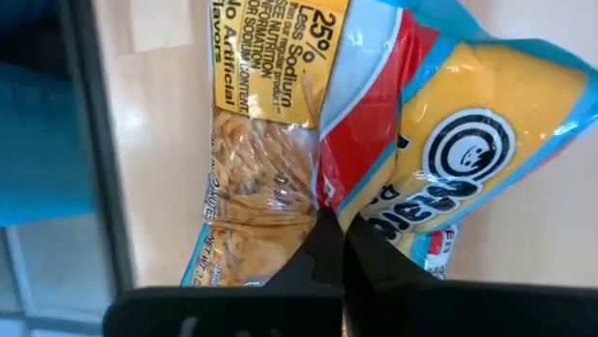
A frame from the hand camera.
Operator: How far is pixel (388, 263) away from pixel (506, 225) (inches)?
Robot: 3 inches
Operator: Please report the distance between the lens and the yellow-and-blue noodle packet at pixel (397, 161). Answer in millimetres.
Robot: 91 millimetres
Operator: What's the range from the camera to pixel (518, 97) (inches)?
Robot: 3 inches
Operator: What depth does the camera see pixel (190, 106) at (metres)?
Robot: 0.14 metres
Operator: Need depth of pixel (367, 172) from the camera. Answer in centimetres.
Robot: 9 centimetres
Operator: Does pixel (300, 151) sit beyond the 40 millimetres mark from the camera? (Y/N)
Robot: Y
